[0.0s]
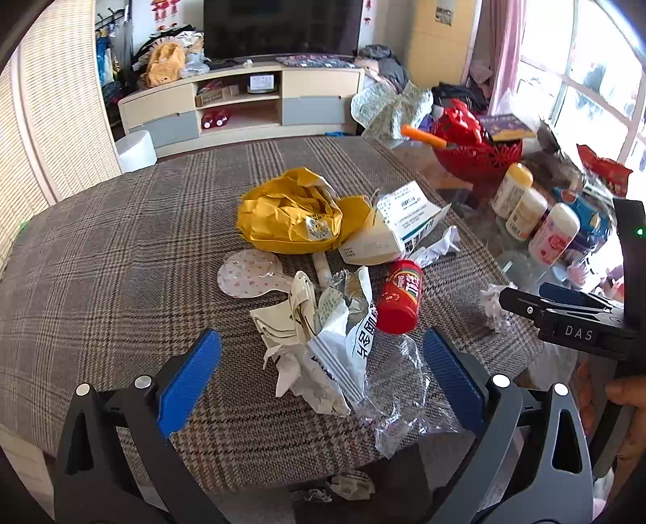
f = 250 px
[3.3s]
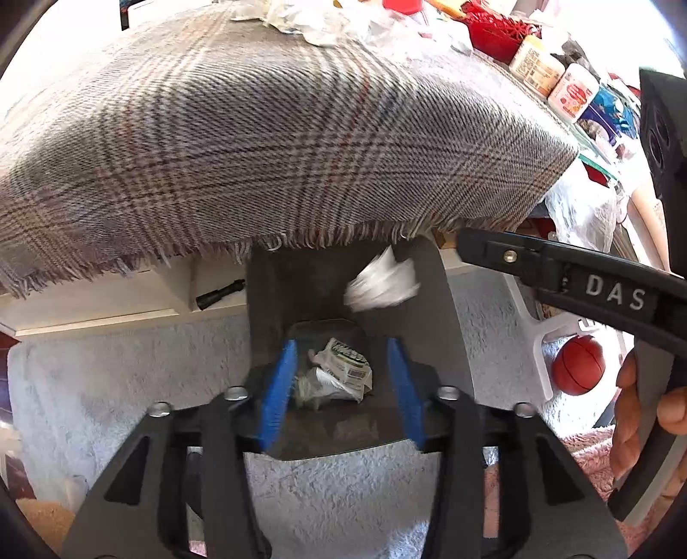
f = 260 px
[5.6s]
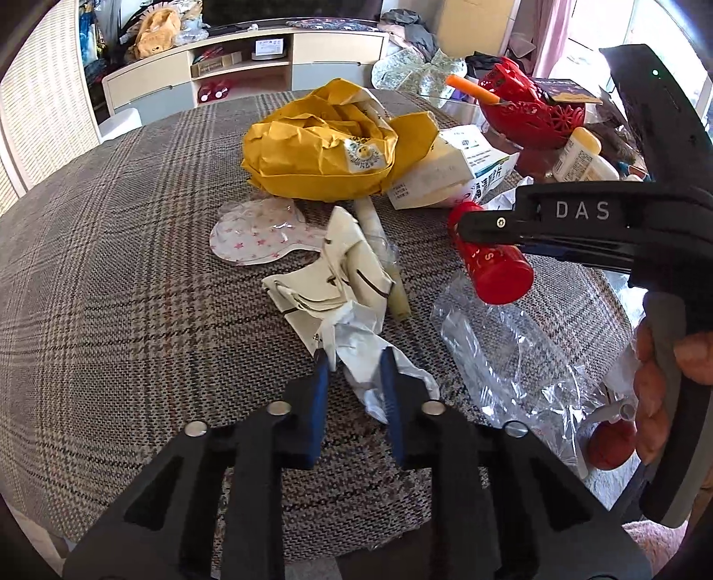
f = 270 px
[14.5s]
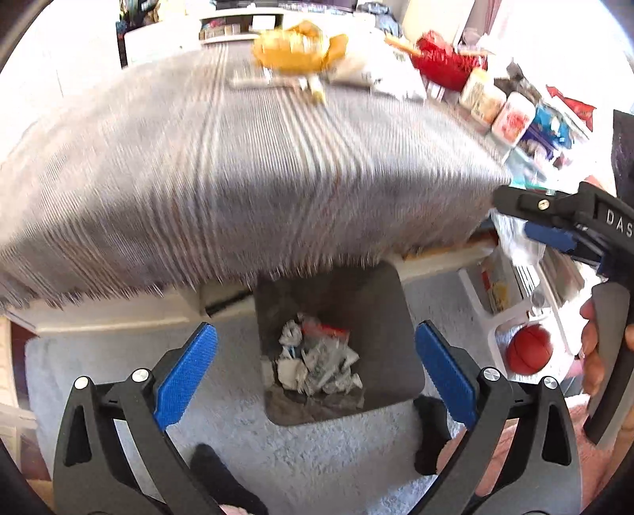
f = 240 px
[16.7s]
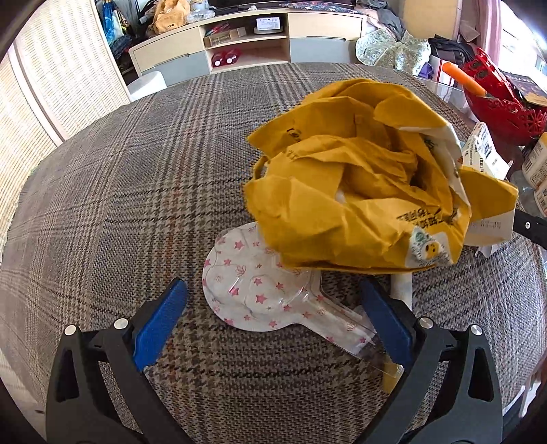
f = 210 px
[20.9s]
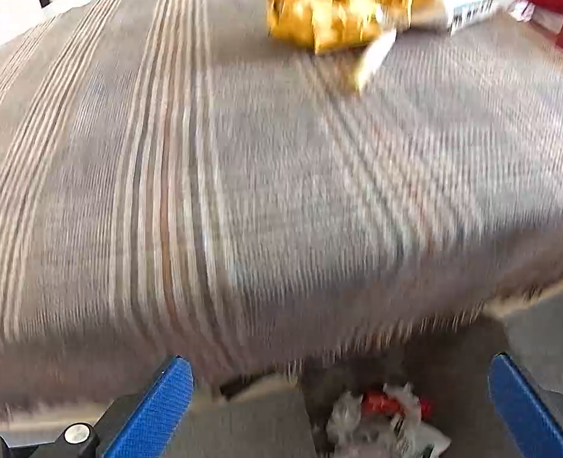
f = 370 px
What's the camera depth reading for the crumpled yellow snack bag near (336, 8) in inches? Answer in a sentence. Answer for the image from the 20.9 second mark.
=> The crumpled yellow snack bag near (336, 8) sits about 8.8 in away.
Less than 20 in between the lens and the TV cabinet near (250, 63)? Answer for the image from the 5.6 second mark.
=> no
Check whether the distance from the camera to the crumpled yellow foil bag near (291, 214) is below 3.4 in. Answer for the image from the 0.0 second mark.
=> no
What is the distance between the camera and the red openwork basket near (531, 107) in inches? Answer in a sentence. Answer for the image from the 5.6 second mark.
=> The camera is 11.1 in from the red openwork basket near (531, 107).
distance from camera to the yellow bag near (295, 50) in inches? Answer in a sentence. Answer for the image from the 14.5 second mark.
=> Its depth is about 8.6 in.
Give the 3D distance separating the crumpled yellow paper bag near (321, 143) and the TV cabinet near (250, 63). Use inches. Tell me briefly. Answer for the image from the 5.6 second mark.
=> Estimated: 57.3 in.
